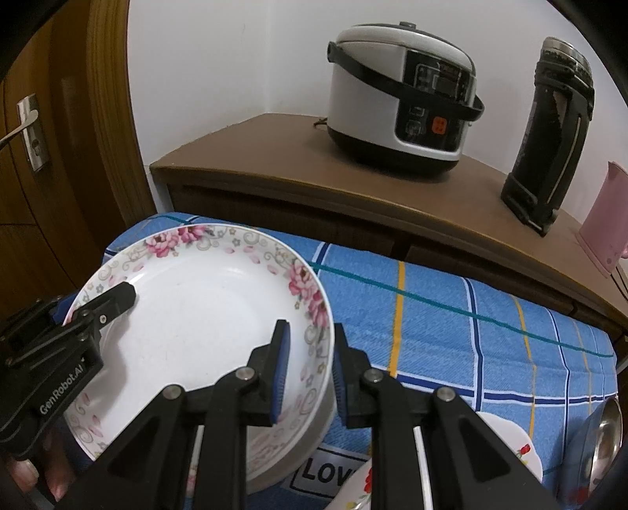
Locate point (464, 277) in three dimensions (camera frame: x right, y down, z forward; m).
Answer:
(0.191, 0.011, 0.246)

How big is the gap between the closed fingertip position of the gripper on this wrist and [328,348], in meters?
0.026

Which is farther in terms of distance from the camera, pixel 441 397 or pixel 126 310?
pixel 126 310

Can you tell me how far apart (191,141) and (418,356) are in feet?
1.527

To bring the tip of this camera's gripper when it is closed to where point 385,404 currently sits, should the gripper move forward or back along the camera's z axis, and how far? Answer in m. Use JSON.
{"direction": "back", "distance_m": 0.068}

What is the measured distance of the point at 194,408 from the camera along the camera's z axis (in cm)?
6.3

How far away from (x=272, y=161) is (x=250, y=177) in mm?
46

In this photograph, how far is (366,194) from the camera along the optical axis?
0.236 meters

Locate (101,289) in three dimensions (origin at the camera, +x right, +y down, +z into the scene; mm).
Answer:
(-151, 15, 128)

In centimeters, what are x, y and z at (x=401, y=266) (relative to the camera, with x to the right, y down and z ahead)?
(9.4, -0.2, 22.6)

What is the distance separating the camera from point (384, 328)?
0.179m

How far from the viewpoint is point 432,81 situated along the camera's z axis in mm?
178

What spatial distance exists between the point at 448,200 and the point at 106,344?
36.8cm

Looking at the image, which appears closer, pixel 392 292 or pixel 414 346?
pixel 414 346

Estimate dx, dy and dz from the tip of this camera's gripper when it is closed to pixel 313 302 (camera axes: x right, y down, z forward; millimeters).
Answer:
(3, -18, 1)

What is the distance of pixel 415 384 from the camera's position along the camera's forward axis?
0.146m

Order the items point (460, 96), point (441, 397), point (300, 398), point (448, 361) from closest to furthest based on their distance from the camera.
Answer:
point (441, 397), point (300, 398), point (448, 361), point (460, 96)

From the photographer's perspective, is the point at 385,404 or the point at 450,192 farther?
the point at 450,192

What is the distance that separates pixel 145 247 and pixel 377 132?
267mm

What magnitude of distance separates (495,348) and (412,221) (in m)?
0.155

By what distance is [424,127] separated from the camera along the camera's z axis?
22.0 cm

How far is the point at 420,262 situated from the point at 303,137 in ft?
0.928

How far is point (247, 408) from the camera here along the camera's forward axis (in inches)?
2.51

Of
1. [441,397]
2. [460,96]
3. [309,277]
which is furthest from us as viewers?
[460,96]

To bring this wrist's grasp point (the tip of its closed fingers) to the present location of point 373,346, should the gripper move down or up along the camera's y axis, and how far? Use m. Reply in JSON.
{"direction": "down", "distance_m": 0.022}

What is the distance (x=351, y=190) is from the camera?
0.782 ft

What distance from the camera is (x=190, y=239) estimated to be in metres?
0.167
